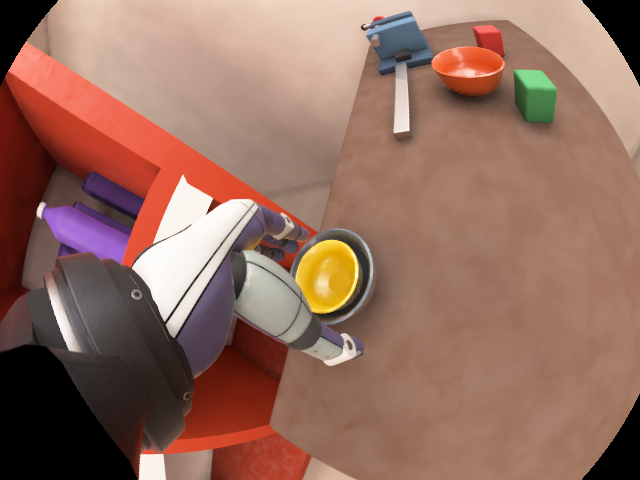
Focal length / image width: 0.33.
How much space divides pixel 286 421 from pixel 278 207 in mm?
408

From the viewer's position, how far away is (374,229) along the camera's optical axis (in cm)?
24.9

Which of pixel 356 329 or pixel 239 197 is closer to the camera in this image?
pixel 356 329

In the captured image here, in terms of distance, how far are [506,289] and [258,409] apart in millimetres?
690

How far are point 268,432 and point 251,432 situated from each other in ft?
0.227

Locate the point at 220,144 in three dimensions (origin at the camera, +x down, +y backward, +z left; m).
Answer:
(-0.687, -1.319, 0.715)

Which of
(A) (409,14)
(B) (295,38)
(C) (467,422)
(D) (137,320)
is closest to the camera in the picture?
(D) (137,320)

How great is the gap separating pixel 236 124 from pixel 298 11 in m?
0.799

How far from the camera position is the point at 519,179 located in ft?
0.510

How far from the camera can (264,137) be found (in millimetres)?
1181

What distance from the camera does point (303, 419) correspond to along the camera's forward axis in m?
0.199

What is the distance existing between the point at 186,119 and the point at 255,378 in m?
1.548

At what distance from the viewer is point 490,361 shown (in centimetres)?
12.3

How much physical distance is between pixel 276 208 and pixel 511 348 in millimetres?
466

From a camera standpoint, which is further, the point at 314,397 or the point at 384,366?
the point at 314,397

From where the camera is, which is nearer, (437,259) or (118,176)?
(437,259)

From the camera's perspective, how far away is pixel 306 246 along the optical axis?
241 millimetres

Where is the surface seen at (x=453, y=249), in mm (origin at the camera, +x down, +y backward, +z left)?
(9, -185, -133)

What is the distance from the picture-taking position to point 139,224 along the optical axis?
24.2 cm

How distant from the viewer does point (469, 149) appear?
0.204m

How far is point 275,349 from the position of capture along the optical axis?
0.847m

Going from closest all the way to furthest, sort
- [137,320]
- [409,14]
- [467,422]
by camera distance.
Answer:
[137,320]
[467,422]
[409,14]

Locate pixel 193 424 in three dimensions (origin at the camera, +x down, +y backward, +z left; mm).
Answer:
(434, -305, 298)
